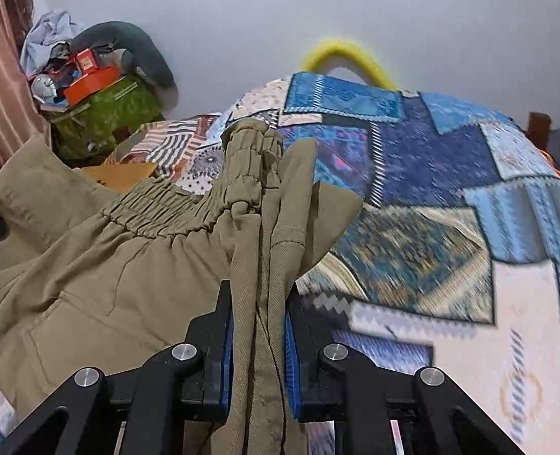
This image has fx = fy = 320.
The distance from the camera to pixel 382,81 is 120.4 cm.
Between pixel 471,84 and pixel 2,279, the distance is 155.5 cm.
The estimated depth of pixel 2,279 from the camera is 18.1 cm.
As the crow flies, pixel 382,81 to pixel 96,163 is 141.9 cm.
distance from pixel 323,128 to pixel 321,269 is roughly 32.8 cm
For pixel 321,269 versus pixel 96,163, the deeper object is pixel 96,163.
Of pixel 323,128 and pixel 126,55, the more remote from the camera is pixel 126,55.
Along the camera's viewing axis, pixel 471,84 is 109.4 cm out.
